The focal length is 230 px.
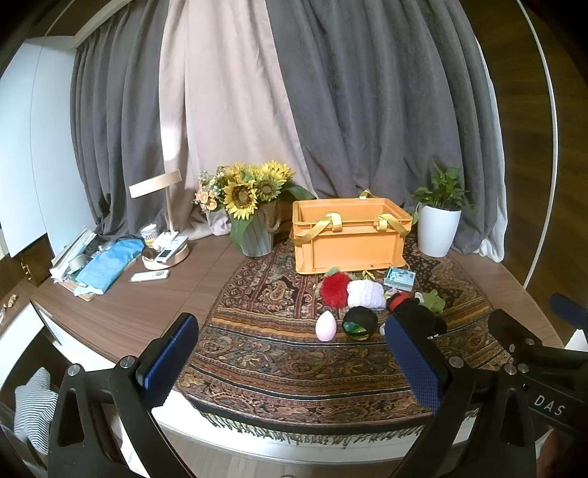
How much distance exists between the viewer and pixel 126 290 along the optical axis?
0.555 m

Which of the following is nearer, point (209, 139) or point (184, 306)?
point (184, 306)

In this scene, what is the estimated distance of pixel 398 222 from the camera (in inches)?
19.20

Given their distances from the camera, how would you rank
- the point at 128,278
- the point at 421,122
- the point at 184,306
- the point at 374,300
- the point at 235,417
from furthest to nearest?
the point at 128,278 → the point at 421,122 → the point at 184,306 → the point at 374,300 → the point at 235,417

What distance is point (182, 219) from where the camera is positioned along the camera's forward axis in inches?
33.13

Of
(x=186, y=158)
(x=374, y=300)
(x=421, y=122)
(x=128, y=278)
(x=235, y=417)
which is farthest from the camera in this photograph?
(x=186, y=158)

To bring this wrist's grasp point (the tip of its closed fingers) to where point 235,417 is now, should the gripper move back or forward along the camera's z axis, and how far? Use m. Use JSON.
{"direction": "forward", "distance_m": 0.130}

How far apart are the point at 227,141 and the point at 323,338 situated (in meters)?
0.650

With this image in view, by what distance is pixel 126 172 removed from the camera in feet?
2.279

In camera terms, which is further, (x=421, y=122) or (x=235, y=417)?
(x=421, y=122)

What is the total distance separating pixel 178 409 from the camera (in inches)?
10.47

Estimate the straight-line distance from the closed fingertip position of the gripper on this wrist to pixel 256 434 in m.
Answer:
0.271

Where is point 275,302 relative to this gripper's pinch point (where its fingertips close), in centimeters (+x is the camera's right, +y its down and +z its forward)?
(-3.5, 8.3, 35.8)

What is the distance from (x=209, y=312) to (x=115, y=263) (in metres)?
0.516

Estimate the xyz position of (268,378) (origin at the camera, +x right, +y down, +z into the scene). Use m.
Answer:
(-0.036, 0.207, 0.319)

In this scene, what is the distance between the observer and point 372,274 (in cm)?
51.6

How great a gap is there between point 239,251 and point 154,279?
295 millimetres

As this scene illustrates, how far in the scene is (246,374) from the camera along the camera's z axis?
1.071ft

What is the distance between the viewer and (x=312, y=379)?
31.3 cm

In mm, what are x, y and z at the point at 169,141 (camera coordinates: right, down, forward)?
(-446, -398, 675)

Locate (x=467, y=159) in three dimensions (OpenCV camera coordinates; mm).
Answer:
(538, -276, 489)

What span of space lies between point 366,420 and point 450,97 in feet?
2.683

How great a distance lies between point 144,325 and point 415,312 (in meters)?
0.577

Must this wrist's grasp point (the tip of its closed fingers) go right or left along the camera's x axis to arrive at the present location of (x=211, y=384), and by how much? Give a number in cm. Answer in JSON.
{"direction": "left", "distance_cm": 12.9}

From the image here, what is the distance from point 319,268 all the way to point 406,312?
0.262 meters

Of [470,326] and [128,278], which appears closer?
[470,326]

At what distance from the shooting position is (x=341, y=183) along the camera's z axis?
0.709 meters
